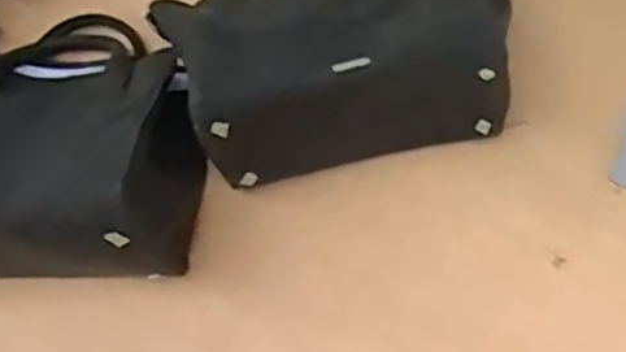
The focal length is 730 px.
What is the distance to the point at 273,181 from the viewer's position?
0.64m

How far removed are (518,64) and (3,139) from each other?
1.359 ft

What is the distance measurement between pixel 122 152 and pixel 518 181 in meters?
0.31

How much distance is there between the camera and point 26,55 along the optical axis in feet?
2.37

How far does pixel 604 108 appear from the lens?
0.61m

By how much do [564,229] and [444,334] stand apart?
0.13 meters

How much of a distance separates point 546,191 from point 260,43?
258 millimetres

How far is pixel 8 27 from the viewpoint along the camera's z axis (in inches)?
29.09

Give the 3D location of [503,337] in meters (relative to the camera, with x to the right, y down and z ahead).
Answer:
(0.153, 0.130, 0.570)

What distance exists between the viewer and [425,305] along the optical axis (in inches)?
23.46

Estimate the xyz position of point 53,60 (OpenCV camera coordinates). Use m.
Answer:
(-0.220, -0.099, 0.730)

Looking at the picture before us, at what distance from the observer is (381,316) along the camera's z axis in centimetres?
59.8

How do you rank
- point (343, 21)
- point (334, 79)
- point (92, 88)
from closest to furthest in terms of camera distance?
1. point (334, 79)
2. point (343, 21)
3. point (92, 88)

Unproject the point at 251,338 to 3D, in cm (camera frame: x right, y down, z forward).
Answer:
(-4.7, 13.0, 59.9)

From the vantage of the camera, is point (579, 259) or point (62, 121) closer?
point (579, 259)

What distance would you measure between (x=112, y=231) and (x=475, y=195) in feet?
0.92

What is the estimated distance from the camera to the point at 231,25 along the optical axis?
0.62 metres

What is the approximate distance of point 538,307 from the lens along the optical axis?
0.57 metres

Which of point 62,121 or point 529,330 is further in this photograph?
point 62,121

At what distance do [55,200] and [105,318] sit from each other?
0.374ft

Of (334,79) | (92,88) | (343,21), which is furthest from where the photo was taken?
(92,88)

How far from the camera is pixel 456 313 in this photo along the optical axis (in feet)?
1.93
